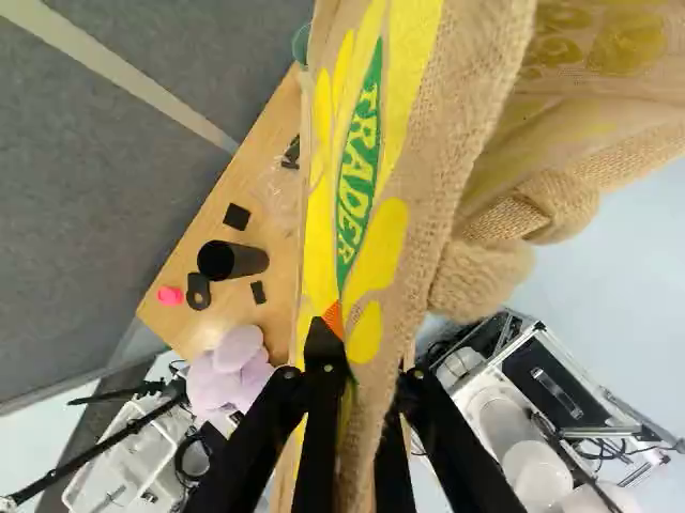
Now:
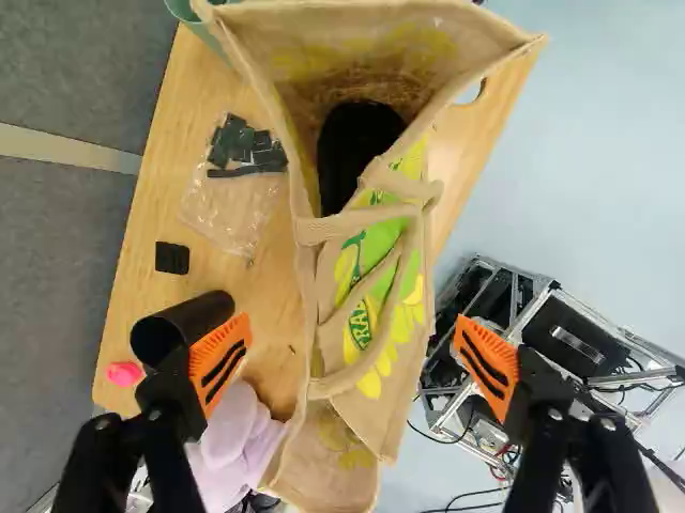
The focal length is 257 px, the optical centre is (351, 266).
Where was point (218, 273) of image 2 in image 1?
[265, 235]
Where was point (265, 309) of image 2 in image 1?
[291, 271]
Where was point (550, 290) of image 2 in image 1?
[535, 329]
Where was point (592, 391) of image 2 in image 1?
[562, 442]
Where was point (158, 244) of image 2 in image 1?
[231, 204]
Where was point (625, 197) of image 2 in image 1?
[641, 281]
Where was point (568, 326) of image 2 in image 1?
[550, 372]
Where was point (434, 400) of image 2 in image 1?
hidden
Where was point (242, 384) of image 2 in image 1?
[255, 326]
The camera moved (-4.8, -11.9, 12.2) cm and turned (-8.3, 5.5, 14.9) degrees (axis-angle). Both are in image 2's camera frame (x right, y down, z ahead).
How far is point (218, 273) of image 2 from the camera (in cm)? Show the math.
In image 1: (265, 235)
Lens distortion: small
Corrected for the turn = (265, 235) rotated by (8.3, -5.5, -14.9) degrees = (224, 223)
Shift in y = 223 − 273 = -50 px
Pixels from centre = 223 − 266 = -43 px
Depth = (focal length × move down − pixels from centre × move ahead) ÷ shift = (257 × (-11.9) − (-43) × 12.2) ÷ (-50) = (-3058.3 − (-524.6)) ÷ (-50) = -2533.7 ÷ (-50) = 50.7 cm
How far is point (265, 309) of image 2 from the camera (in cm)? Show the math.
In image 1: (291, 271)
Lens distortion: small
Corrected for the turn = (291, 271) rotated by (8.3, -5.5, -14.9) degrees = (263, 253)
Shift in y = 253 − 309 = -56 px
Pixels from centre = 253 − 266 = -13 px
Depth = (focal length × move down − pixels from centre × move ahead) ÷ shift = (257 × (-11.9) − (-13) × 12.2) ÷ (-56) = (-3058.3 − (-158.6)) ÷ (-56) = -2899.7 ÷ (-56) = 51.8 cm
